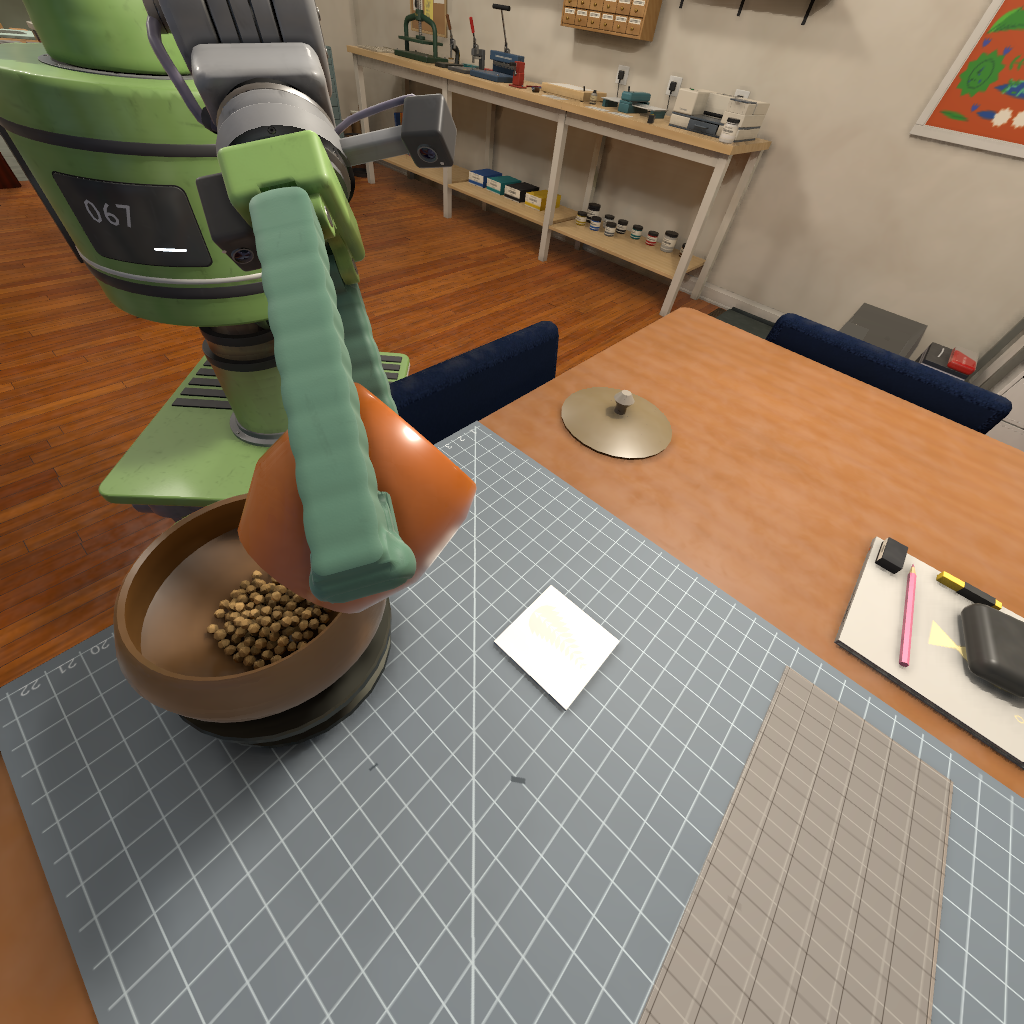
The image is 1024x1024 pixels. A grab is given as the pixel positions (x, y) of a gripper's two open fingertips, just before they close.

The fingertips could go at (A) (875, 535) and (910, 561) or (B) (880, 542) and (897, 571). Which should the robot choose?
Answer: A

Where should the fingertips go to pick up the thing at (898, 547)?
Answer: [[870, 546], [907, 567]]

